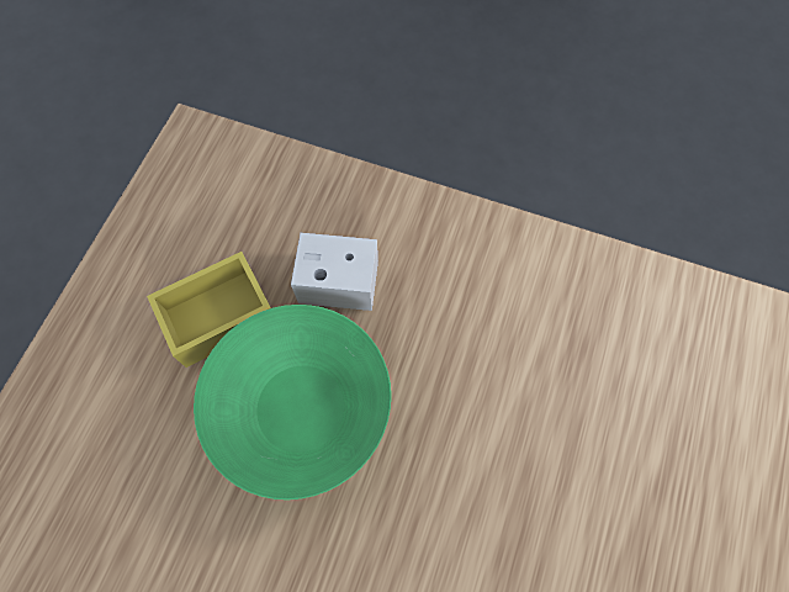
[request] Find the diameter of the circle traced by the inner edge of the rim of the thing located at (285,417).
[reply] About 7 inches.
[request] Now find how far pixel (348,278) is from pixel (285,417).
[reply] About 6 inches.
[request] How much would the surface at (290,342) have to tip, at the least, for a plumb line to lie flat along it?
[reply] About 46 deg.
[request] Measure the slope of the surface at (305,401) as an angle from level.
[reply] About 0 deg.
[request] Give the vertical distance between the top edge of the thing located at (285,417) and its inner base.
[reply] About 2 inches.
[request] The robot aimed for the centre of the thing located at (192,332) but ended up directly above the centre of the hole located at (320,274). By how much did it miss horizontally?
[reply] About 5 inches.
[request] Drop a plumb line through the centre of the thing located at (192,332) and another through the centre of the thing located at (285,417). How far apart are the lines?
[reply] About 6 inches.
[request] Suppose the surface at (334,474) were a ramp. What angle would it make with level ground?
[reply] About 51 deg.
